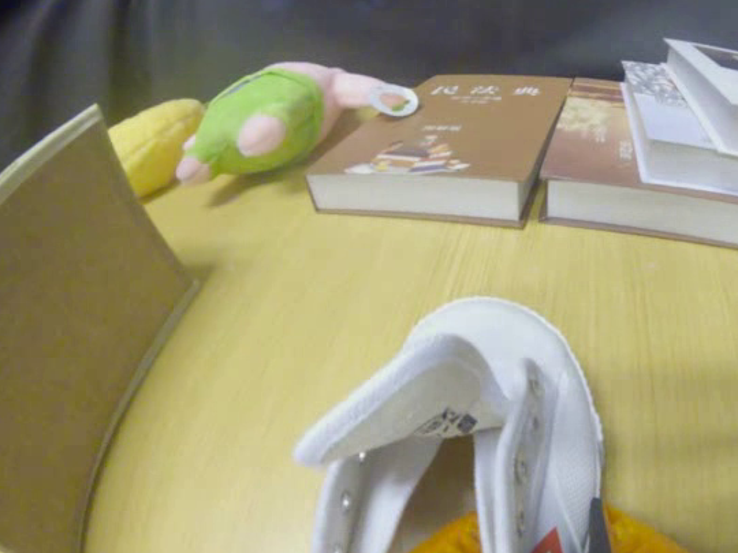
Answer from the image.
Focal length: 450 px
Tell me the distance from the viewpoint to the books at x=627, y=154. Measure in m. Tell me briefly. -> Around 0.268 m.
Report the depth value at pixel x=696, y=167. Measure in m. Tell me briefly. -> Maybe 0.210 m.
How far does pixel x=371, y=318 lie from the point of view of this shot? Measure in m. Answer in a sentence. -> It's roughly 0.254 m from the lens.
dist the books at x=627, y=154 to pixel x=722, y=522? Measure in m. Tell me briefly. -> Somewhere around 0.273 m.
